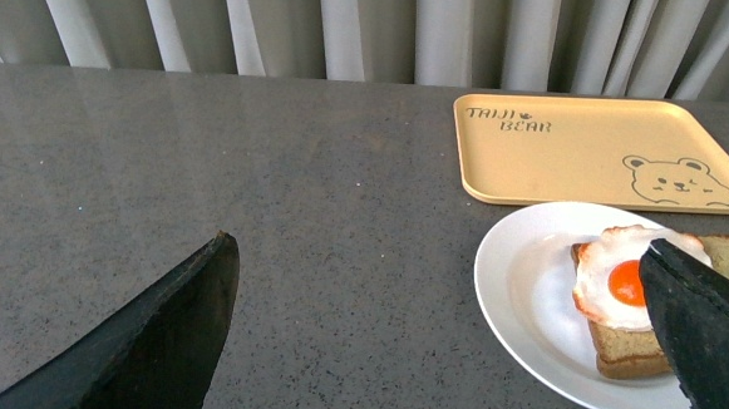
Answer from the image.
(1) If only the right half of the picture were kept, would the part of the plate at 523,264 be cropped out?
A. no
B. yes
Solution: A.
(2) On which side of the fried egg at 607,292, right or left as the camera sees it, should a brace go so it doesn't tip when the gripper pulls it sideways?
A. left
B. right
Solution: A.
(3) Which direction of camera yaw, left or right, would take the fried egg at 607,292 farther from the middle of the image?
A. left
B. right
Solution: A.
